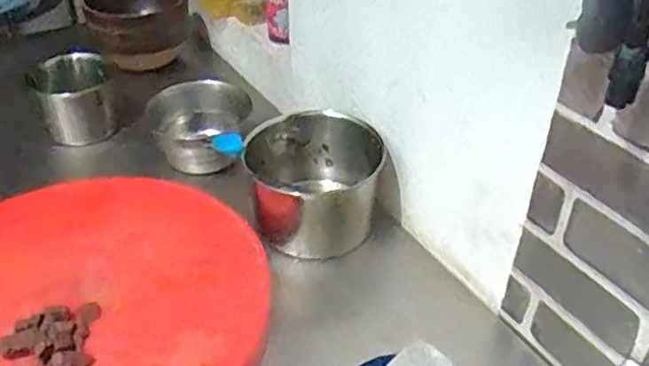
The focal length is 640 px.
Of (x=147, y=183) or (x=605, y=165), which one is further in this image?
(x=147, y=183)

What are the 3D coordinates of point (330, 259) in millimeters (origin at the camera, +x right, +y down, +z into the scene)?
(7, 95, 793)

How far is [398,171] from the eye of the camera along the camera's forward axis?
788mm

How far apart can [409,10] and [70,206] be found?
0.472 meters

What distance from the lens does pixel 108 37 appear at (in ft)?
3.365

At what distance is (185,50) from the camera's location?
3.690ft

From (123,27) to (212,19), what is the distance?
14.9cm

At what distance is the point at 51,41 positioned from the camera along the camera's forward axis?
1297 millimetres

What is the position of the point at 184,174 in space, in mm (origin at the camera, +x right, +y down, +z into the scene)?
(-197, -12, 901)

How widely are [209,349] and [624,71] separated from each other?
444 mm

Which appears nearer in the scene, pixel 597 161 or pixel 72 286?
pixel 597 161

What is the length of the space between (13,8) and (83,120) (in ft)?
2.908

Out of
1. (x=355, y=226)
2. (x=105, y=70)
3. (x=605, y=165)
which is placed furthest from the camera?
(x=105, y=70)

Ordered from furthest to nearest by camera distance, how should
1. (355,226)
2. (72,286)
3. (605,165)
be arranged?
(355,226) → (72,286) → (605,165)

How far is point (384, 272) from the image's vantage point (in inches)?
30.84

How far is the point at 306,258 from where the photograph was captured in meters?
0.790

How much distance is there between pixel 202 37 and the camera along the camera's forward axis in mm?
1131

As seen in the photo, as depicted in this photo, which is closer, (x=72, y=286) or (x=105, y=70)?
(x=72, y=286)

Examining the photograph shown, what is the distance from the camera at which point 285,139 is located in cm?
85.0

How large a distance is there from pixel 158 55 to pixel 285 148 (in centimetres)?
38.4

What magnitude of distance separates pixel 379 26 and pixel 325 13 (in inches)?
4.44

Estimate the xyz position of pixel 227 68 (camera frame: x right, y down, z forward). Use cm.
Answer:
(-17.4, -20.4, 113.9)

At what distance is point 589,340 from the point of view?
0.611m
